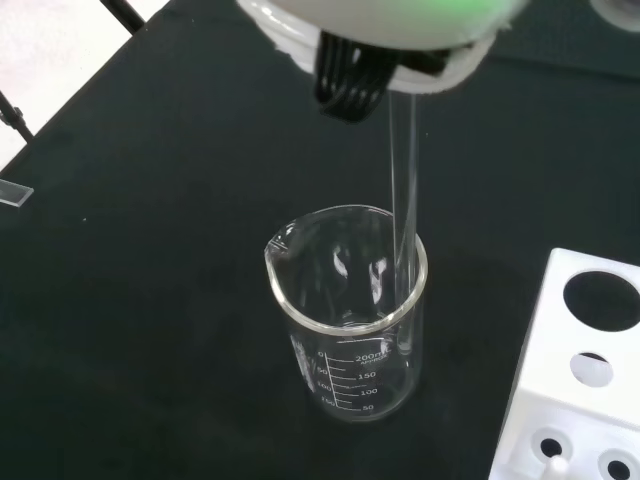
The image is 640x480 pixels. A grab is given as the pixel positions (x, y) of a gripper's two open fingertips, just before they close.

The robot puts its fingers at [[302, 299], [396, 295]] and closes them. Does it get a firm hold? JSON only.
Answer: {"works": false, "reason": "too_narrow"}

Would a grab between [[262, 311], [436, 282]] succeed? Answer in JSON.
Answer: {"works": true}

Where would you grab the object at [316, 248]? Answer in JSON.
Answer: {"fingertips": [[253, 315], [446, 288]]}

